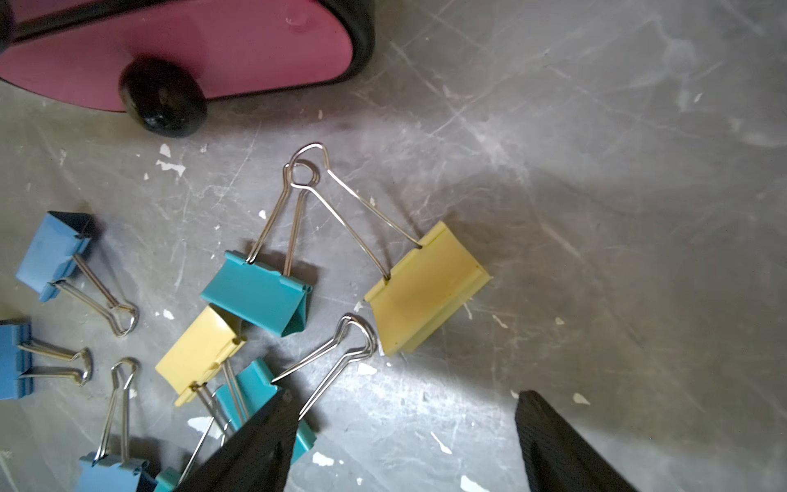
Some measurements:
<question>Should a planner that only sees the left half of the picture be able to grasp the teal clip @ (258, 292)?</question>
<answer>yes</answer>
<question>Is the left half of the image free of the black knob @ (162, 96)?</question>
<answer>no</answer>
